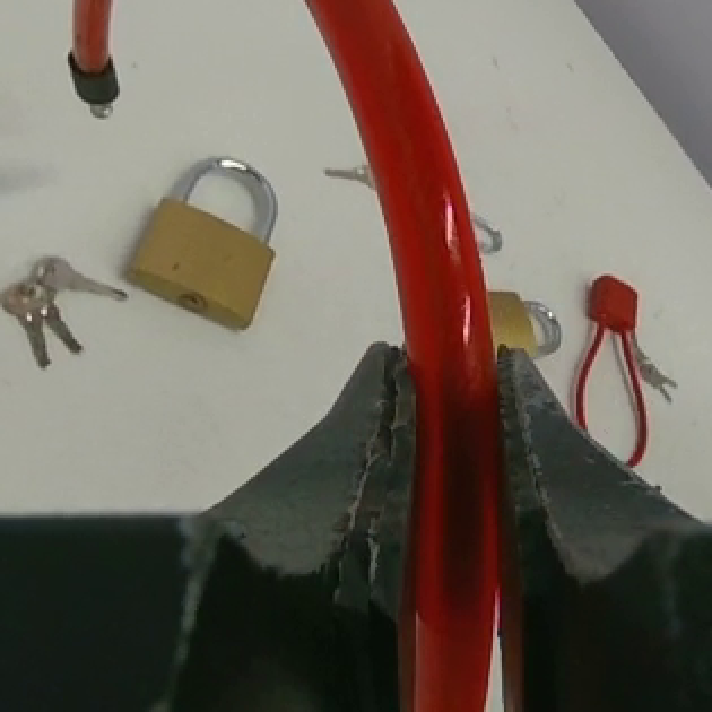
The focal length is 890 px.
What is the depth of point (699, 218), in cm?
77.2
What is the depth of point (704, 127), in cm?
84.1
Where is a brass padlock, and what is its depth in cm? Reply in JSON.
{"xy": [197, 261], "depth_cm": 45.2}
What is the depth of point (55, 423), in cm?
39.2
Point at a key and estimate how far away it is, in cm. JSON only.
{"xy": [50, 272], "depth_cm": 42.2}
